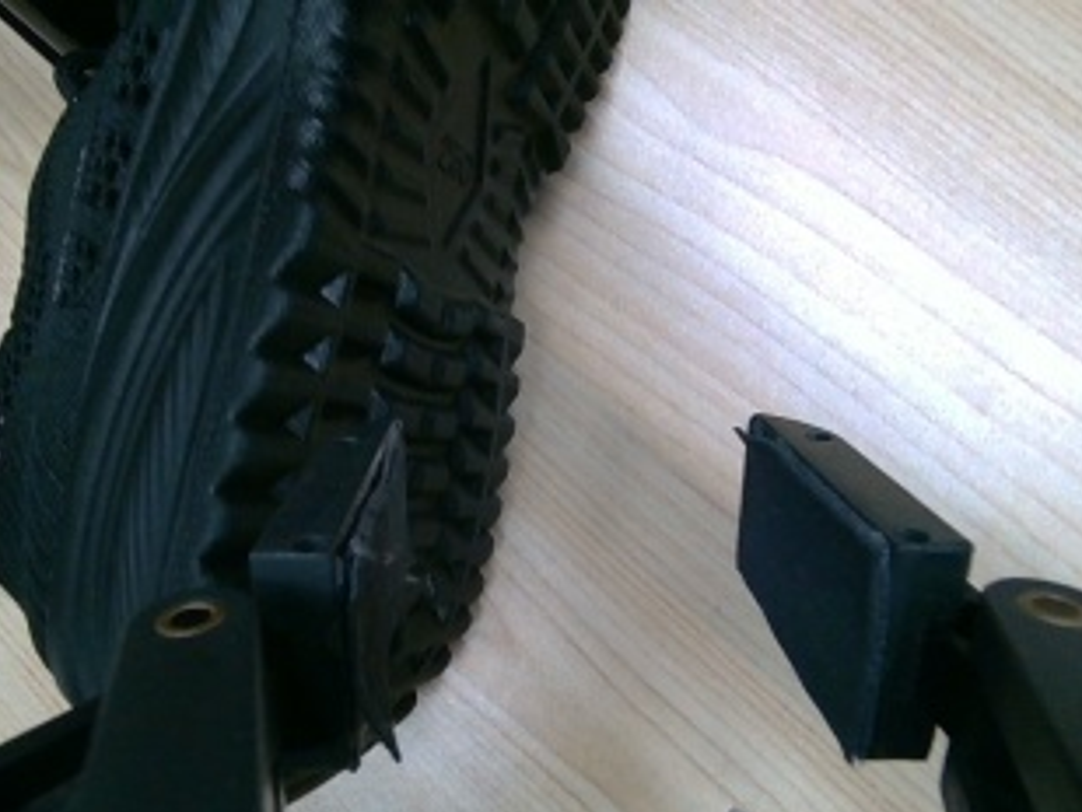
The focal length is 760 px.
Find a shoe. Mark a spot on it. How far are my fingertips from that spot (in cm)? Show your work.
Where the fingertips would meet: pixel (573, 464), depth ≈ 11.2 cm
Shoe: pixel (306, 148), depth ≈ 10.2 cm
Ahead = object depth − fingertip depth = 10.2 − 11.2 = -1.0 cm
Right of the fingertips ≈ -3.7 cm
Down from the fingertips ≈ -4.3 cm
Total distance = √(ahead² + right² + down²) = √((-1.0)² + (-3.7)² + (-4.3)²) = 5.8 cm
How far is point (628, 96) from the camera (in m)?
0.186
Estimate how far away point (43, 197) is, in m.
0.157
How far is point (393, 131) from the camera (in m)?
0.114
